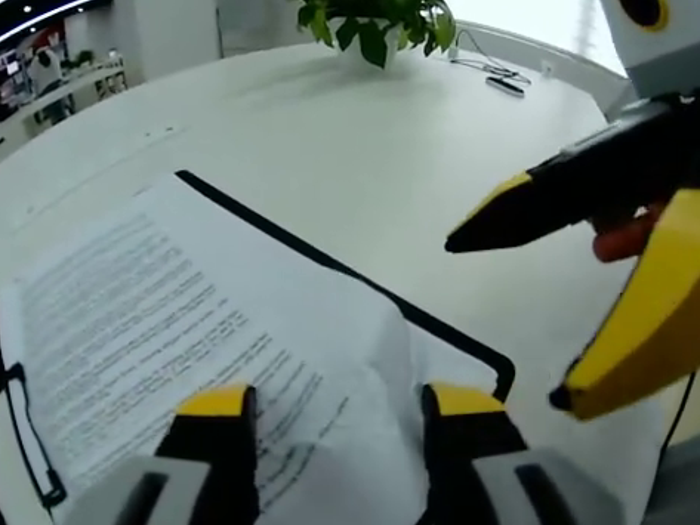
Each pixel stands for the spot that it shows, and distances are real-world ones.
Distance, the spot at pixel column 327, row 212 to the spot at pixel column 407, row 45? Use a full sentence. From the spot at pixel column 327, row 212 to the spot at pixel column 407, row 45 it is 26.8 inches.
Distance, the spot at pixel column 413, row 219 to the spot at pixel column 311, row 51? Use a full sentence. From the spot at pixel column 413, row 219 to the spot at pixel column 311, row 51 it is 38.0 inches.
Distance, the spot at pixel column 540, row 65 to the spot at pixel column 170, row 244? Use a full sentence. From the spot at pixel column 540, row 65 to the spot at pixel column 170, row 244 it is 88.4 inches.
What distance is the spot at pixel column 407, row 45 from the camera at? Use a full sentence. The image puts the spot at pixel column 407, row 45 at a depth of 25.2 inches.
Of the spot at pixel column 327, row 212 and the spot at pixel column 395, row 428, which one is farther from the camera? Use a full sentence. Comparing the spot at pixel column 395, row 428 with the spot at pixel column 327, row 212, the object at greater depth is the spot at pixel column 327, row 212.
